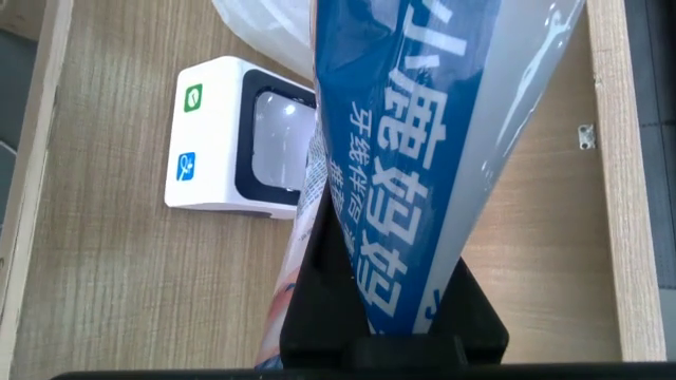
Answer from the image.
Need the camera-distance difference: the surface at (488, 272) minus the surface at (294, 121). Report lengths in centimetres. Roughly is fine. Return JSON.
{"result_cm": 15}
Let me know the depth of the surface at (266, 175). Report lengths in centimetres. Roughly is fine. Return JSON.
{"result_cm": 24}
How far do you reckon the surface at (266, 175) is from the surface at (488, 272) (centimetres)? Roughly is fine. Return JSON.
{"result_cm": 31}
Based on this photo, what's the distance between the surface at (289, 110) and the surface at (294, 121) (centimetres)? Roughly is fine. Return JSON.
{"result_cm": 1}
